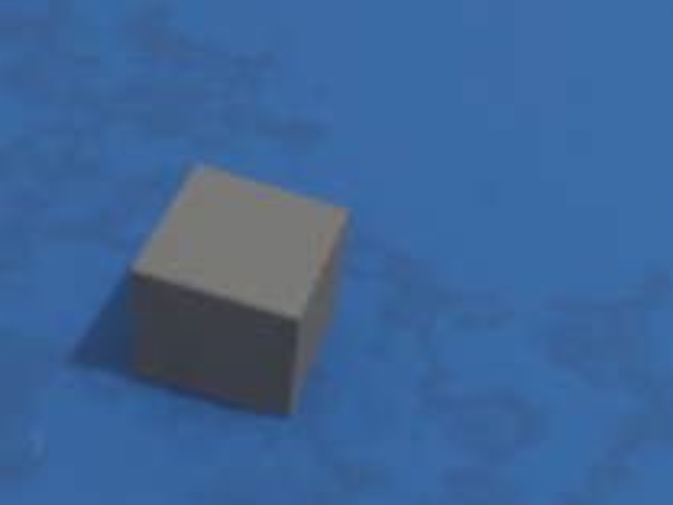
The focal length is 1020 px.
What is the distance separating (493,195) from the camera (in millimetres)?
287

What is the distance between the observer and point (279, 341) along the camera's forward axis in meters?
0.209

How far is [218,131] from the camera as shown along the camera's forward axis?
0.958 feet

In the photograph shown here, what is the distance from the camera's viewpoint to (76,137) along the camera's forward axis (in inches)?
11.16
